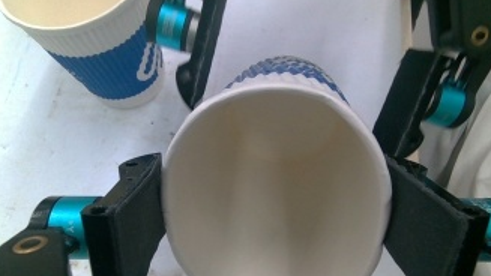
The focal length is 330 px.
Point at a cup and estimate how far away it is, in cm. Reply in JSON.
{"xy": [277, 183], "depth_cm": 13.3}
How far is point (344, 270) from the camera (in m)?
0.094
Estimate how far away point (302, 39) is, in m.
0.264
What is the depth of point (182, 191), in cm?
9.8
